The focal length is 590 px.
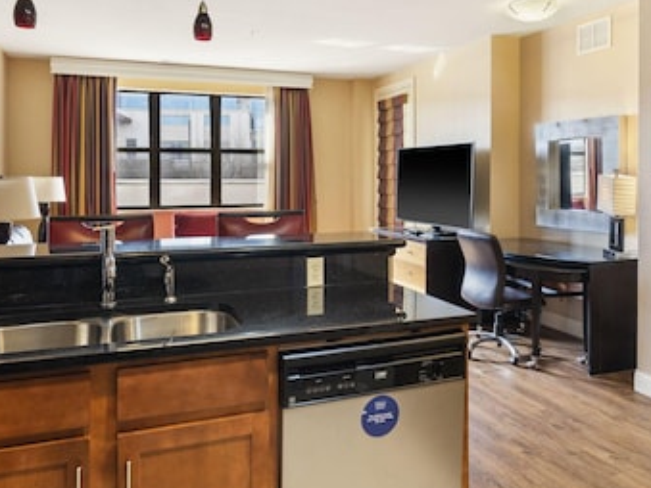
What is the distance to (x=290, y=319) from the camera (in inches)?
70.4

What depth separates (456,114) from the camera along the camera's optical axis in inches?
219

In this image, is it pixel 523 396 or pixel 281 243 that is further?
pixel 523 396

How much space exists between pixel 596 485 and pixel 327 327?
1588 millimetres

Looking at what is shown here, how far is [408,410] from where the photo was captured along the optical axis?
1772 mm

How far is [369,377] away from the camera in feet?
5.62

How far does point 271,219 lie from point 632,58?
280 centimetres

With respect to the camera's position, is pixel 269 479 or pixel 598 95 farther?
pixel 598 95

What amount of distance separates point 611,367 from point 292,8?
332cm

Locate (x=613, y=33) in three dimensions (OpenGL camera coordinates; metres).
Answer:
(2.13, 1.56, -4.19)

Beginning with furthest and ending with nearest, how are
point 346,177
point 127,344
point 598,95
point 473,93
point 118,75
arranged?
point 346,177 → point 118,75 → point 473,93 → point 598,95 → point 127,344

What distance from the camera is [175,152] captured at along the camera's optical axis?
710 centimetres

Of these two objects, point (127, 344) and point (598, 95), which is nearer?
point (127, 344)

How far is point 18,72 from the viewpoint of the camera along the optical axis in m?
6.21

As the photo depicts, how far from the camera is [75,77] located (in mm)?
6295

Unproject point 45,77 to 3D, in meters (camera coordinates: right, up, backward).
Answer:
(-2.99, 1.79, -6.28)

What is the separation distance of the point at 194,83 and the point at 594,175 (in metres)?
4.62

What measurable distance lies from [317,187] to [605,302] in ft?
14.0

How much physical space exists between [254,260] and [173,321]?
37 centimetres

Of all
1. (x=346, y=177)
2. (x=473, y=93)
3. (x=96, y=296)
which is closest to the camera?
(x=96, y=296)

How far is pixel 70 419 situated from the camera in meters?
1.48

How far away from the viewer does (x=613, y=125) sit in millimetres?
4199

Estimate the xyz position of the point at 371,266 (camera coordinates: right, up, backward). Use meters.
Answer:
(0.18, -0.08, -2.34)
